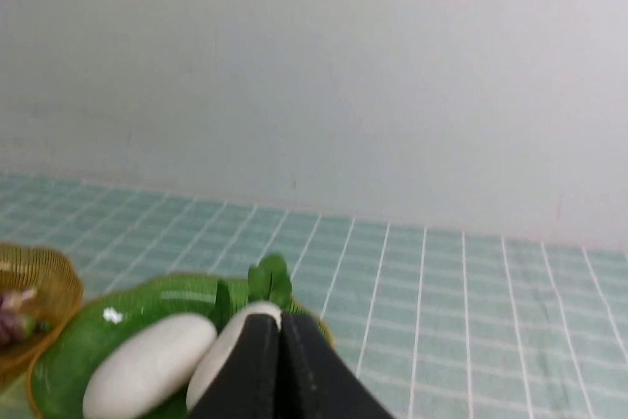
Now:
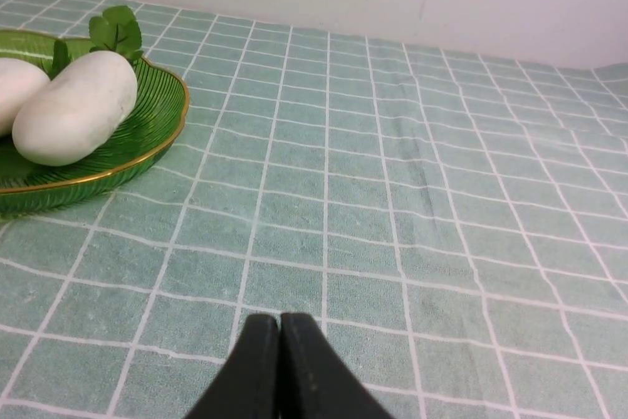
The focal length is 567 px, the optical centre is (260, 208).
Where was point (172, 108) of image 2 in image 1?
hidden
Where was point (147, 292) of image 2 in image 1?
out of view
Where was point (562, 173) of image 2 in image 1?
out of view
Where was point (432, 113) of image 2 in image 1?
[579, 343]
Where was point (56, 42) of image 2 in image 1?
[218, 283]
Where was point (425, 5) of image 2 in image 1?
[564, 211]
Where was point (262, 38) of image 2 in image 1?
[397, 246]
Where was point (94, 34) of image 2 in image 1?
[252, 283]
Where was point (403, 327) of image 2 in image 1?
out of view
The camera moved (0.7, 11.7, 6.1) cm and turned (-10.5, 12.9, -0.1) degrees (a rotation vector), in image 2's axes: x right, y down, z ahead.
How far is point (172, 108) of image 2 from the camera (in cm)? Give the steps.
Same point in image 1: hidden, so can't triangulate
Depth: about 43.9 cm
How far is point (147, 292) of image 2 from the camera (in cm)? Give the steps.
Same point in image 1: out of view, so can't triangulate
Depth: about 31.8 cm
